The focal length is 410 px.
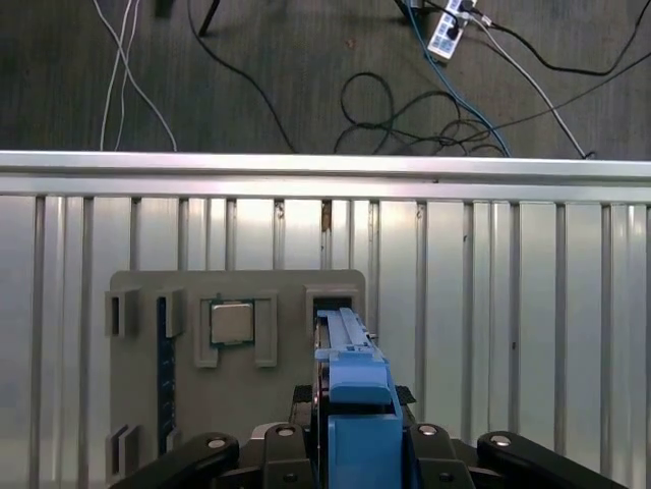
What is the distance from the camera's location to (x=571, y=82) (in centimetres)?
120.5

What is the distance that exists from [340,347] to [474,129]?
1195mm

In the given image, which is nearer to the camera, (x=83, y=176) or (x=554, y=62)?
(x=83, y=176)

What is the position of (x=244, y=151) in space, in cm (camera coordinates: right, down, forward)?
(-23.0, -28.6, 118.2)

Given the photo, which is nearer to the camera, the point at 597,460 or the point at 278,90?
the point at 597,460

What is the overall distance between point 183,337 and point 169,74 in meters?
1.09

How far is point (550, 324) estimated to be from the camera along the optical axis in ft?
1.12

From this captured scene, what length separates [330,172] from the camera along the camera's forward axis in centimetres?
33.8

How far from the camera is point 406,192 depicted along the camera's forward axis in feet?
1.11

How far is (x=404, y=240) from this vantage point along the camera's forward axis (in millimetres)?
340

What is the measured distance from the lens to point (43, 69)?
1.18 meters

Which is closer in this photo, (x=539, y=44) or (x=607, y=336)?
(x=607, y=336)

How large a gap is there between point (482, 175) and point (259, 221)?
19.2 cm

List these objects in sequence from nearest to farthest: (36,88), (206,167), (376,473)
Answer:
1. (376,473)
2. (206,167)
3. (36,88)

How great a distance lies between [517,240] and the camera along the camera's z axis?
0.34m

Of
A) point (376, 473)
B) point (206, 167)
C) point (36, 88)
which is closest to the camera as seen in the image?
point (376, 473)

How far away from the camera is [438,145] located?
118.9 cm

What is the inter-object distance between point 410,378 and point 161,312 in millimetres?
207

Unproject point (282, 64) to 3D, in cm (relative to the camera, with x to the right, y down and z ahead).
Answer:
(-12.0, -54.3, 118.6)

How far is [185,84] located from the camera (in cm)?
118.3

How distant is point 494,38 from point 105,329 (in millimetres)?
1322

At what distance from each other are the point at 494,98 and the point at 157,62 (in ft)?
3.31

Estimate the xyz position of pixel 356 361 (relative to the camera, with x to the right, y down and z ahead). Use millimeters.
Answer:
(11, 37, 135)
